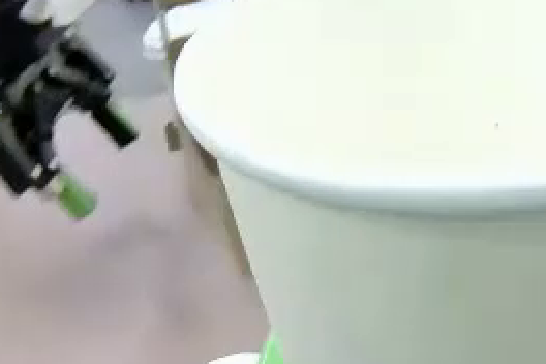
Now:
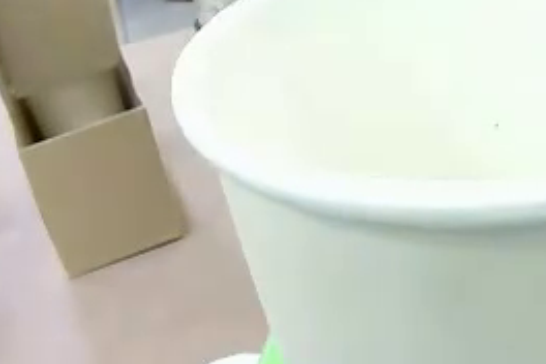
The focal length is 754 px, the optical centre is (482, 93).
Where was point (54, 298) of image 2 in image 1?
[234, 292]
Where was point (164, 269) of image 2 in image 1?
hidden
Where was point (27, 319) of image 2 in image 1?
[214, 309]
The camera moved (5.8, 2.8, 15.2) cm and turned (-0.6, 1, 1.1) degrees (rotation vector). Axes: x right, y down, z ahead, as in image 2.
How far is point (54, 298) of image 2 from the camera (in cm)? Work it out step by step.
In image 1: (234, 292)
Lens distortion: too large to triangulate
Estimated depth ≈ 38.4 cm
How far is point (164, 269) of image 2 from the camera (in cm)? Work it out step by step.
In image 1: hidden, so can't triangulate
Estimated depth ≈ 41.3 cm
